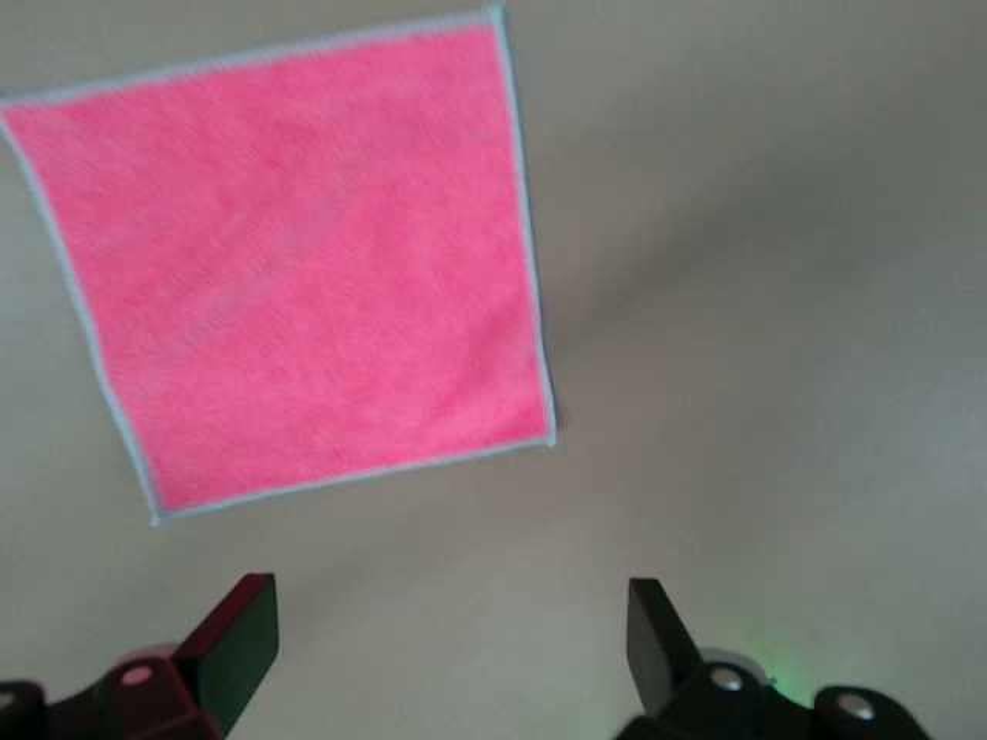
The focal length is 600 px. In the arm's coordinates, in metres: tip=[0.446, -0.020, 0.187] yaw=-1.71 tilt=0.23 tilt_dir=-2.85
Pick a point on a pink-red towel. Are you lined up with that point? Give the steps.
Pink-red towel: pixel (289, 227)
Going straight down, the gripper lands at: (442, 370)
Offset right in the picture ≈ -0.076 m
Offset up in the picture ≈ 0.082 m
Picture right, in the arm's axes = (cos(yaw), sin(yaw)) = (cos(-1.71), sin(-1.71)) = (-0.139, -0.990)
Picture up, in the arm's axes = (-sin(yaw), cos(yaw)) = (0.990, -0.139)
Move = offset right × picture right + offset up × picture up = -0.076 × (-0.139, -0.990) + 0.082 × (0.990, -0.139) = (0.092, 0.064) m
Target = tip + move = (0.446, -0.020) + (0.092, 0.064) = (0.538, 0.044) m
Length of the move = √(0.092² + 0.064²) = 0.112 m
Lined up (within 0.02 m)? 0.112 ≥ 0.02, so no
